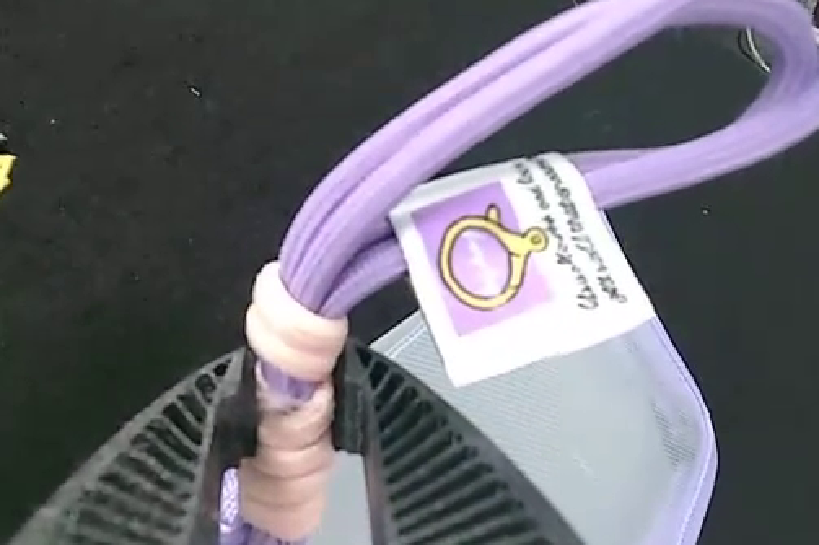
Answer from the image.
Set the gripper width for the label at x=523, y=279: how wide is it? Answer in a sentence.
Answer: The physical width of the label at x=523, y=279 comes out to 0.030 m.
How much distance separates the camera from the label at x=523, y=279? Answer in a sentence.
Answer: From the look of it, the label at x=523, y=279 is 0.108 m from the camera.
